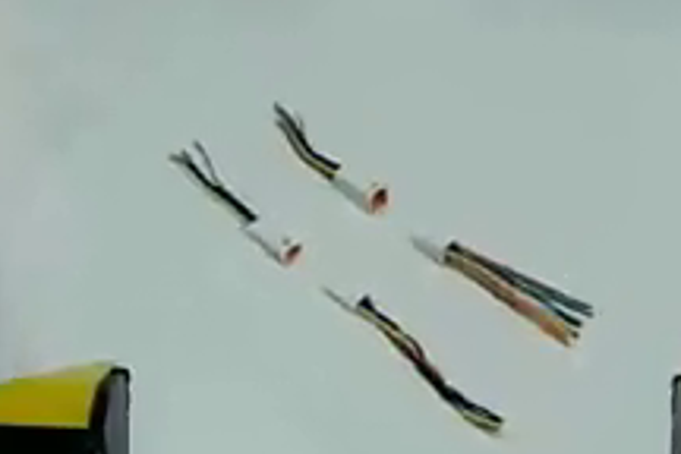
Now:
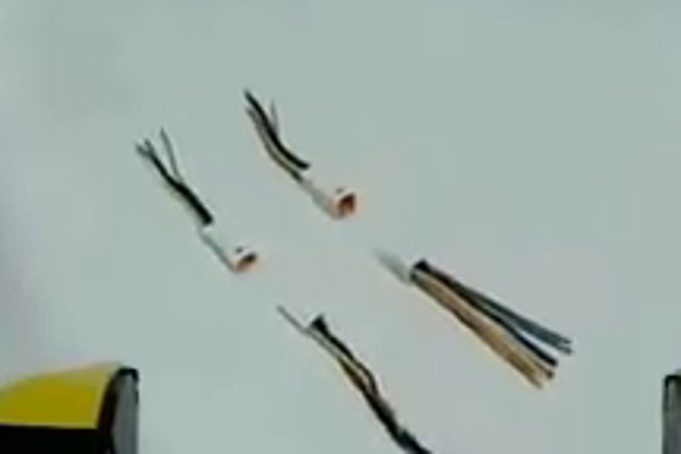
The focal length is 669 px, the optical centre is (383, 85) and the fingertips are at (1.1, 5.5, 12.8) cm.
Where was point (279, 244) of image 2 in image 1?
[319, 235]
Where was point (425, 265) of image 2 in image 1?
[456, 247]
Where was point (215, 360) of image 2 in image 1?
[264, 342]
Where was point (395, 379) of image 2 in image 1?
[439, 346]
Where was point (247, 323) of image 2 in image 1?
[295, 306]
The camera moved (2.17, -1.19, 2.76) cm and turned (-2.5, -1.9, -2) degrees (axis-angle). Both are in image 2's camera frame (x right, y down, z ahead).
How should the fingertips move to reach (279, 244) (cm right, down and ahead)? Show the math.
In image 1: (319, 235)
Lens distortion: small
Corrected for the turn = (319, 235) rotated by (2.5, 1.9, 2) degrees = (337, 202)
Disparity in x = 337 − 279 = 58 px
Pixels from centre = 337 − 383 = -46 px
Depth = (focal length × move right − pixels from centre × move ahead) / disparity = (669 × 2.17 − (-46) × 2.76) / 58 = (1451.73 − (-126.96)) / 58 = 1578.69 / 58 = 27.2 cm
Right of the camera ≈ -4.4 cm
Down from the camera ≈ 6.6 cm
Offset = (right, down, depth) − fingertips = (-4.4, 6.6, 27.2) − (1.1, 5.5, 12.8) = (-5.5, 1.1, 14.4) cm
Between the fingers? no
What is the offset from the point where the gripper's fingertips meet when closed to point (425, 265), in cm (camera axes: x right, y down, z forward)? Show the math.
In image 1: (456, 247)
Lens distortion: small
Corrected for the turn = (456, 247) rotated by (2.5, 1.9, 2) degrees = (473, 220)
Disparity in x = 473 − 425 = 48 px
Pixels from centre = 473 − 383 = 90 px
Depth = (focal length × move right − pixels from centre × move ahead) / disparity = (669 × 2.17 − 90 × 2.76) / 48 = (1451.73 − 248.4) / 48 = 1203.33 / 48 = 25.1 cm
Right of the camera ≈ 1.6 cm
Down from the camera ≈ 6.9 cm
Offset = (right, down, depth) − fingertips = (1.6, 6.9, 25.1) − (1.1, 5.5, 12.8) = (0.5, 1.4, 12.3) cm
Between the fingers? no
